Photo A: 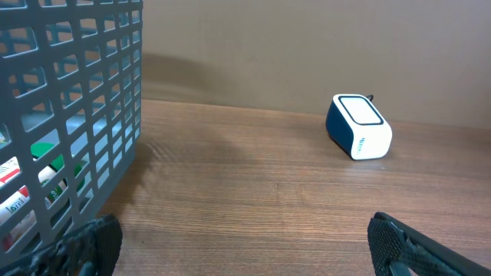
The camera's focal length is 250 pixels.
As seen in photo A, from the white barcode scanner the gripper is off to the left.
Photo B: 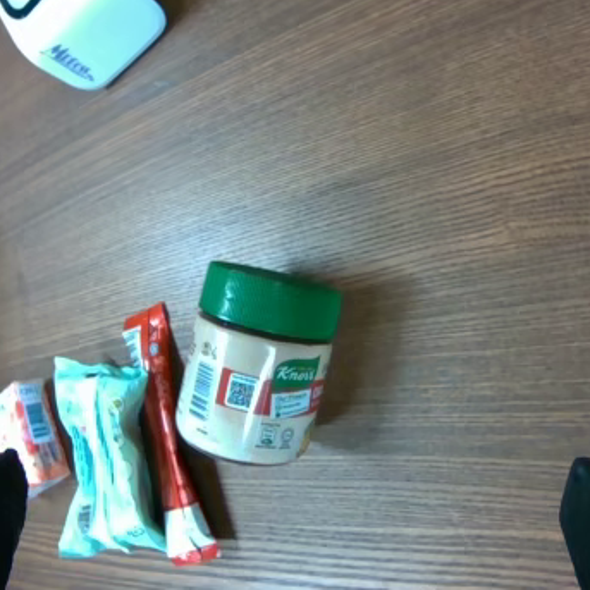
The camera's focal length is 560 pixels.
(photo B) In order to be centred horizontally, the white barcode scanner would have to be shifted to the right.
